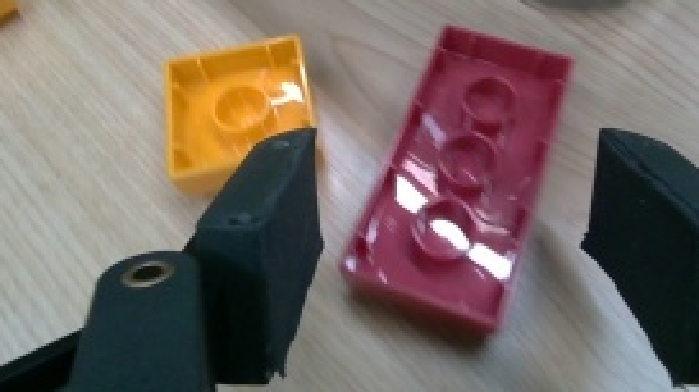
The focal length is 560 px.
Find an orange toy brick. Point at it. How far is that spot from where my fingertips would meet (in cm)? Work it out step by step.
Where the fingertips would meet: pixel (454, 168), depth ~ 11.2 cm
Orange toy brick: pixel (236, 88), depth ~ 12.6 cm
Forward = object depth - fingertip depth = 12.6 - 11.2 = 1.4 cm
Right of the fingertips ~ -4.8 cm
Down from the fingertips ~ -1.7 cm
Straight-line distance = sqrt(forward**2 + right**2 + down**2) = sqrt(1.4**2 + (-4.8)**2 + (-1.7)**2) = 5.3 cm
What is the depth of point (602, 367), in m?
0.107
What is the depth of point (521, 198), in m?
0.115
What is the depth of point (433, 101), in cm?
13.0
